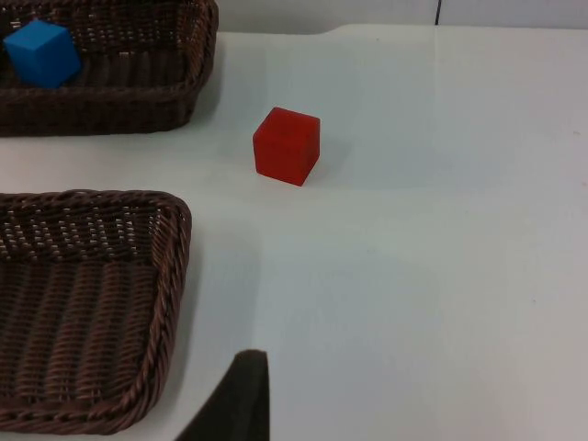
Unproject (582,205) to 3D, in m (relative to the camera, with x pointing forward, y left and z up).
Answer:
(0.510, -0.262, 0.028)

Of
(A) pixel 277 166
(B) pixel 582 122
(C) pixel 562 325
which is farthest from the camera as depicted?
(B) pixel 582 122

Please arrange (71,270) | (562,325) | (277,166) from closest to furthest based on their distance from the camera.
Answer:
1. (562,325)
2. (71,270)
3. (277,166)

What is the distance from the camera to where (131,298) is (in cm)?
45.1

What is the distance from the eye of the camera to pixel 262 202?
529 millimetres

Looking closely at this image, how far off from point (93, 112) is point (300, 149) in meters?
0.217

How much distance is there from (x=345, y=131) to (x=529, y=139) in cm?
18.5

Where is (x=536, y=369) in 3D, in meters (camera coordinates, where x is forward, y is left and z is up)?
(0.409, -0.176, -0.097)

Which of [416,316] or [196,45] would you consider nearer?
[416,316]

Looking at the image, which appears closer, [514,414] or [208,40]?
[514,414]

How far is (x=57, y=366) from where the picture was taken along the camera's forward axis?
41.5 cm

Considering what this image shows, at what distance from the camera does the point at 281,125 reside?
526 mm

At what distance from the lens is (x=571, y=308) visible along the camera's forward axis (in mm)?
441

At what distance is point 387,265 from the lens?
1.559ft

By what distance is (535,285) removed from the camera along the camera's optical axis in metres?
0.456

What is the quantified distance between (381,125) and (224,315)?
0.276 m

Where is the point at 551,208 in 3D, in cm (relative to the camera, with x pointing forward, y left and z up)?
(50.9, -23.3, 2.5)

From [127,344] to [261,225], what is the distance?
0.159m

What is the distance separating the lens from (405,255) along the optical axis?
18.94 inches

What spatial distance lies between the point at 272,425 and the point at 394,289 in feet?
0.486

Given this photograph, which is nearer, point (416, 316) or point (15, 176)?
point (416, 316)

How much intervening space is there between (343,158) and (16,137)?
0.348 meters

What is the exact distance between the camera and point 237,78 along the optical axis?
66.1cm
